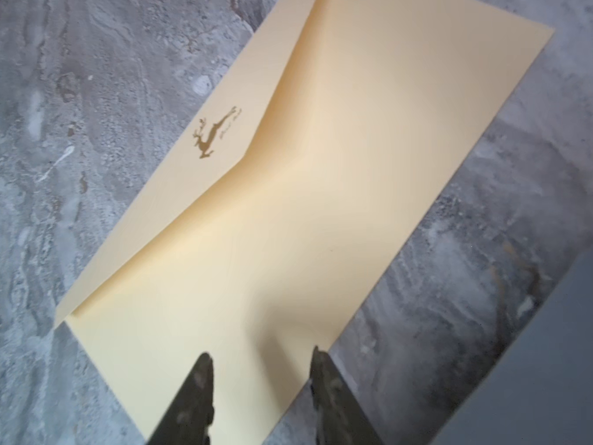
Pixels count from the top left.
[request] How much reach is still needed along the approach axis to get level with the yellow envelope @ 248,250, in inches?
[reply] 1.6 inches
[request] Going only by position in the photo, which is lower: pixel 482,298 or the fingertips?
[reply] the fingertips
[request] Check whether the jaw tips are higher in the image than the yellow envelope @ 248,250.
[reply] no
